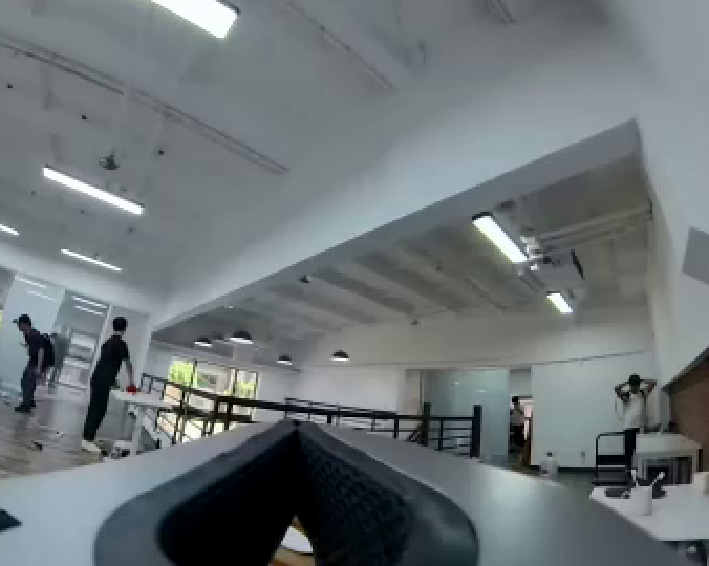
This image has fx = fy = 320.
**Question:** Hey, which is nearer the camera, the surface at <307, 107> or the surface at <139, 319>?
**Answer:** surface at <307, 107>

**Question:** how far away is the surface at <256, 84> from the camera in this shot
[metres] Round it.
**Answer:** 2.3

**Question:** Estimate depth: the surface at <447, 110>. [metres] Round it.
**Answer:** 1.7

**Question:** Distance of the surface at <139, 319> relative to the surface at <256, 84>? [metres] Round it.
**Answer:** 5.7

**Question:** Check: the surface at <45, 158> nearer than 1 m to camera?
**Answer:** No

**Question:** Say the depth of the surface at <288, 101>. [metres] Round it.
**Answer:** 2.5

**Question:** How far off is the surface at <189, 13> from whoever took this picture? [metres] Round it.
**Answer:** 1.2

